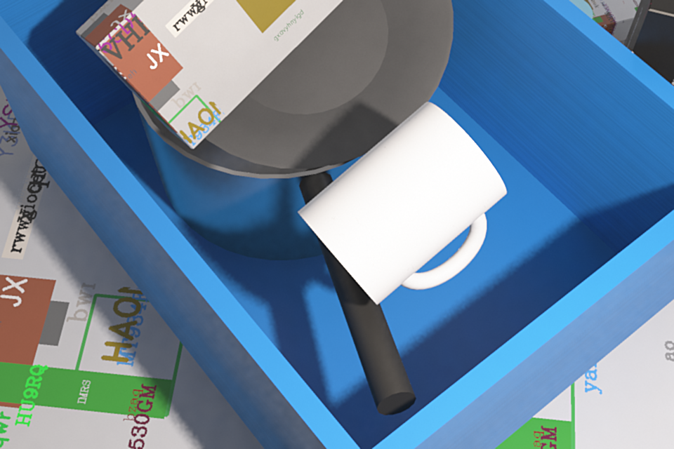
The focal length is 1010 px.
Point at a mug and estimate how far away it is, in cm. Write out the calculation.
Position in the image: (408, 205)
Edge pixels: (346, 269), (482, 153)
Size in the image = √((482 - 346)² + (269 - 153)²) = 179 px
Real size ≈ 9.2 cm
Depth = focal length · real size / size in the image = 1010 · 9.2 / 179 = 51.9 cm
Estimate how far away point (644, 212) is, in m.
0.68
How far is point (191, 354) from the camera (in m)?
0.70
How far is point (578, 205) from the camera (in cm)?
74.2
